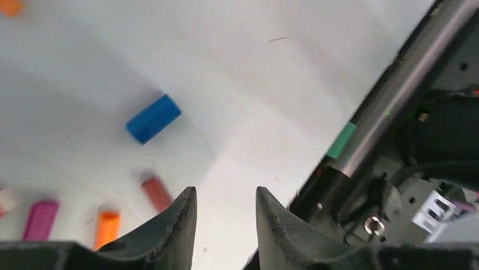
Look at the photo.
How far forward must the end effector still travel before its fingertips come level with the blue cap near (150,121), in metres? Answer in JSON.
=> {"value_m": 0.039}
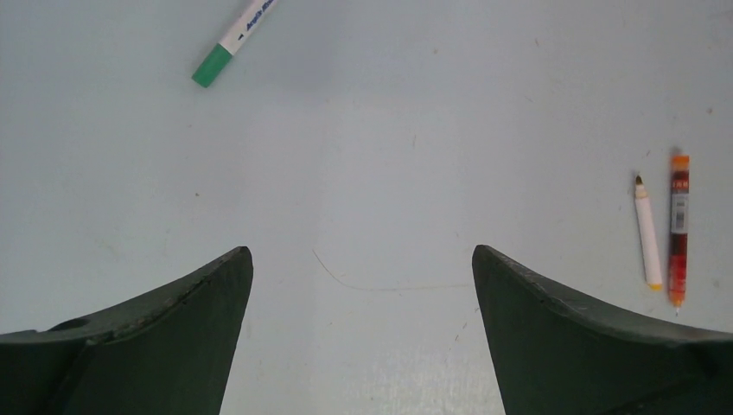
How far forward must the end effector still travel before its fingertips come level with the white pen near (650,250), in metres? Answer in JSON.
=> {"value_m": 0.070}
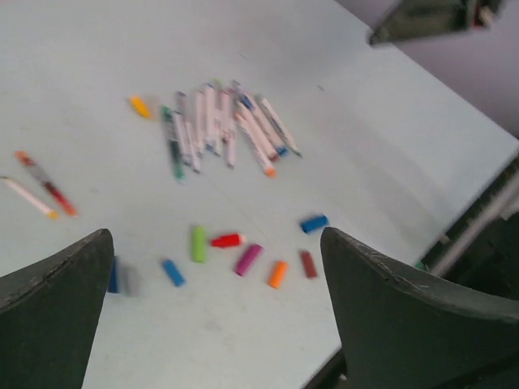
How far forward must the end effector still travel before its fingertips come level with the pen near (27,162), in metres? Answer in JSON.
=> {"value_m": 0.224}
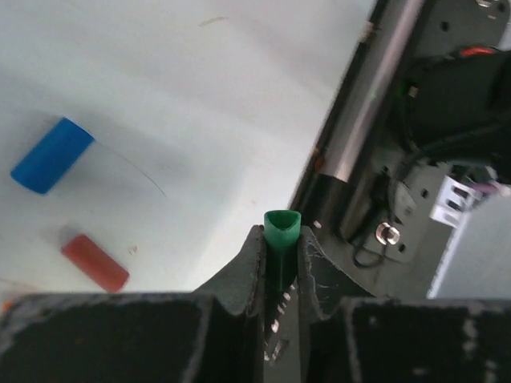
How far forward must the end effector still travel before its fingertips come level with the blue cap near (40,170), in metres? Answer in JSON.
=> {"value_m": 0.013}
